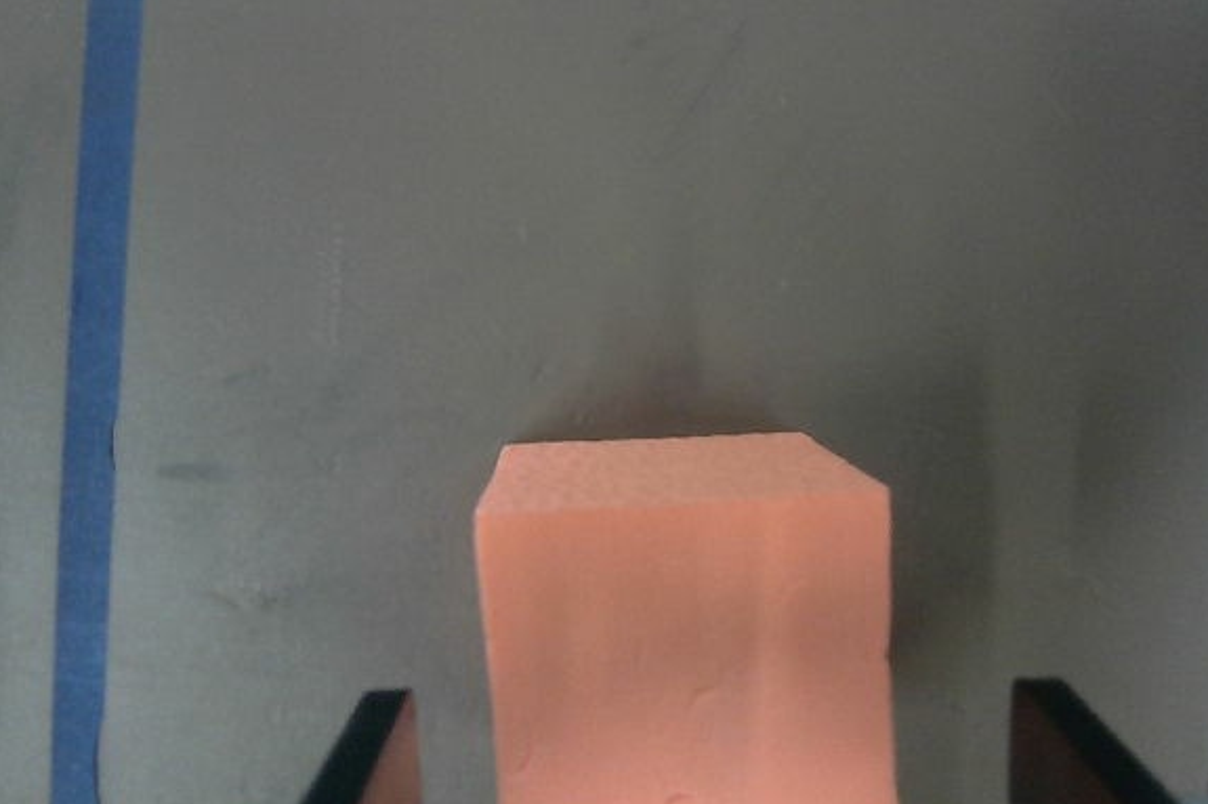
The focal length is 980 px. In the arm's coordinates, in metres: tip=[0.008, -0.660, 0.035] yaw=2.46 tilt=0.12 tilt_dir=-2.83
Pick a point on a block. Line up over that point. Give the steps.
Block: pixel (683, 624)
Going straight down, the gripper lands at: (707, 706)
Gap right in the picture ~ -0.006 m
Gap up in the picture ~ 0.021 m
Picture right, in the arm's axes = (cos(yaw), sin(yaw)) = (cos(2.46), sin(2.46)) = (-0.777, 0.630)
Picture up, in the arm's axes = (-sin(yaw), cos(yaw)) = (-0.630, -0.777)
Move = gap right * picture right + gap up * picture up = -0.006 * (-0.777, 0.630) + 0.021 * (-0.630, -0.777) = (-0.009, -0.020) m
Goal = tip + move = (0.008, -0.660) + (-0.009, -0.020) = (-0.001, -0.680) m
Length of the move = sqrt((-0.009)**2 + (-0.020)**2) = 0.022 m
Lined up to begin with (within 0.02 m)? 0.022 >= 0.02, so no
